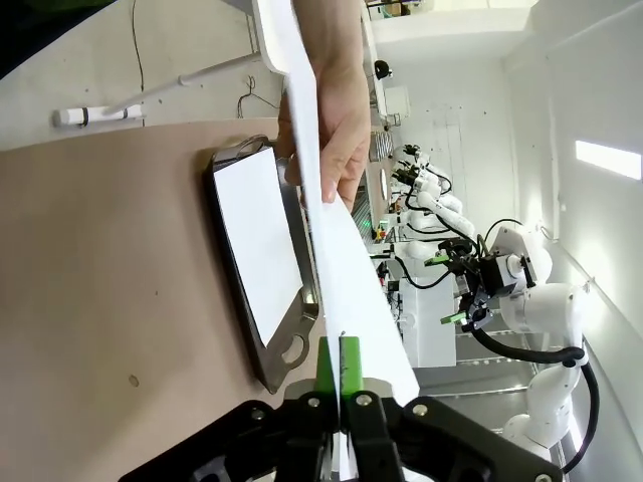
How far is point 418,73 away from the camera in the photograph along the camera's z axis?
409.8 cm

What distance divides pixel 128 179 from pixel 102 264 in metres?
0.094

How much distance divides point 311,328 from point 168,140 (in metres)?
0.493

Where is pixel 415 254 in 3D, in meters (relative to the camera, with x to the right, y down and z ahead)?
(0.595, 0.063, 2.214)

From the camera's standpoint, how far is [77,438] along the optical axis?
0.771ft

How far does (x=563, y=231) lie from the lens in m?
3.158

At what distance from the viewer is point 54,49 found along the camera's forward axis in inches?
37.13

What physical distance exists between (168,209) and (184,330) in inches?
5.73

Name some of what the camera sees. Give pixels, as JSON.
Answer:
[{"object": "paper", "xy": [347, 272]}]

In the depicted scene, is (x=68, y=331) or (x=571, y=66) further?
(x=571, y=66)

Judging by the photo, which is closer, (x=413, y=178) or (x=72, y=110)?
(x=72, y=110)

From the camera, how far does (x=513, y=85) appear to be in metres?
3.711

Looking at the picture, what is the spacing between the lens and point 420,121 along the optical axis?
4.309 meters

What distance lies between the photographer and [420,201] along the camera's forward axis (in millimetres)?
2160

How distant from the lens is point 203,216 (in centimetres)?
46.2

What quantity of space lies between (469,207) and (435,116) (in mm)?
1278

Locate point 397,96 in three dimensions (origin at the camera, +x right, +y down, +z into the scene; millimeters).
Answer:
(972, -1859, 4251)

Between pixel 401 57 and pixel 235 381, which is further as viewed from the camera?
pixel 401 57
